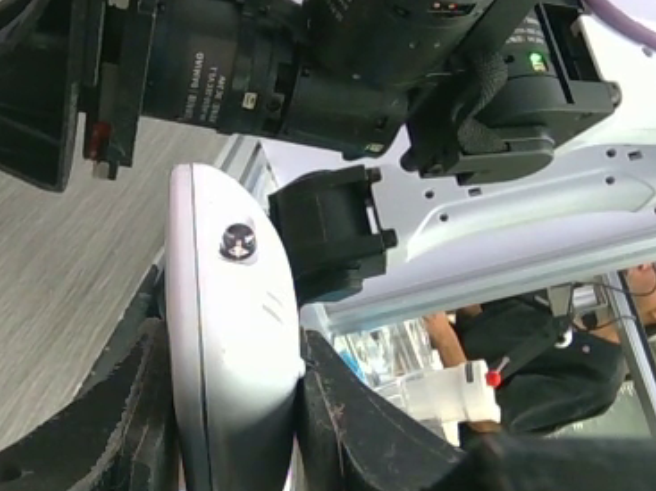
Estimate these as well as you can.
Estimate how far from the lens the spot at pixel (206, 409) is. No need to be exact.
Answer:
10 centimetres.
distance from camera to the spot at pixel (11, 429)? No need to be exact.
Answer:
30 centimetres.
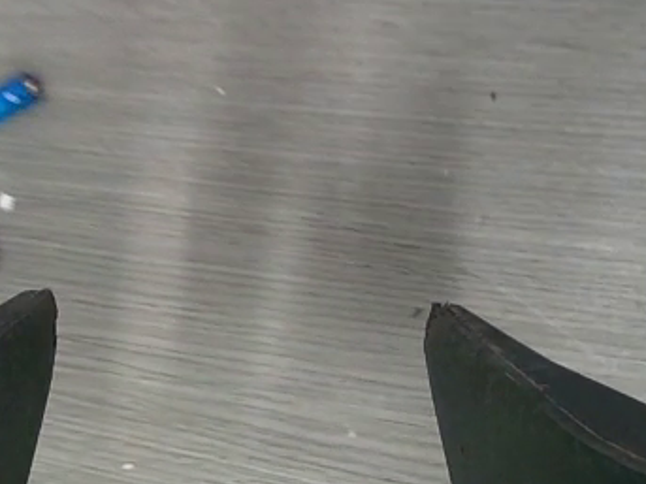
Estimate how far from the lens the spot at pixel (245, 445) is. No need to be exact.
Answer:
23 centimetres.
distance from camera to the spot at pixel (441, 100)? No need to be exact.
Answer:
21 centimetres.
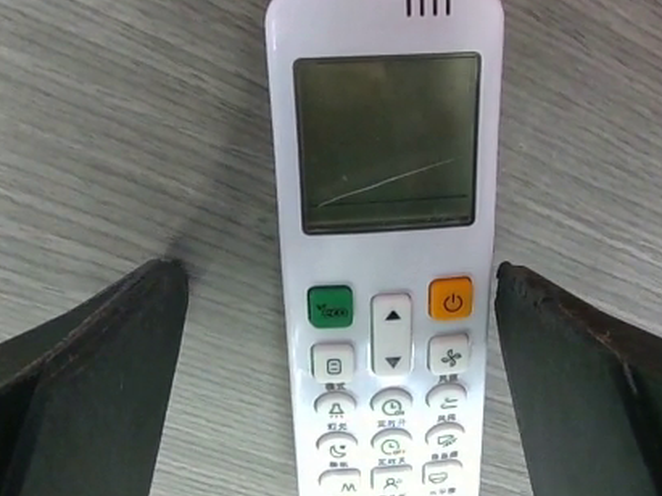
Estimate how far from the lens the spot at pixel (8, 44) is. No need to be exact.
Answer:
13 centimetres.
distance from camera to the spot at pixel (285, 295)? No need to be exact.
Answer:
14 centimetres.
